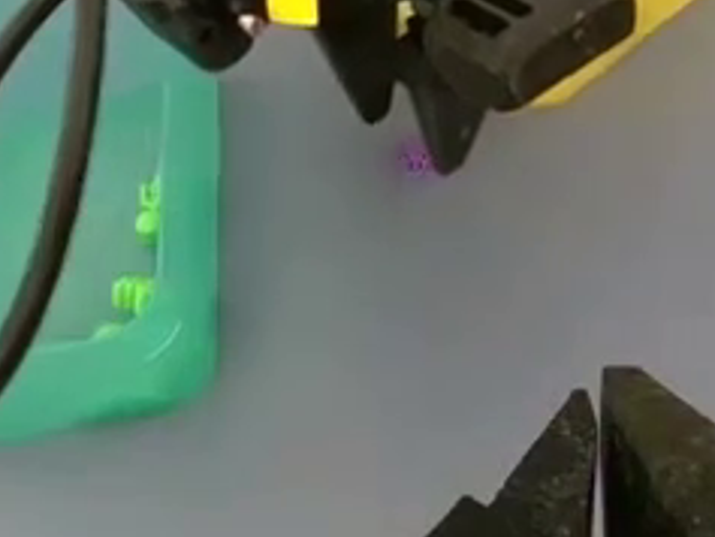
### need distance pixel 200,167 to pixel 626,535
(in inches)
13.0in

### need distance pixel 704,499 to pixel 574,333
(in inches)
11.0in

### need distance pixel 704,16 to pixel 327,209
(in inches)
7.2in

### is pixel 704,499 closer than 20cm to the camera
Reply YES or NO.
YES

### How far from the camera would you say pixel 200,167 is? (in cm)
39.8cm

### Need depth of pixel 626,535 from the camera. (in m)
0.086m

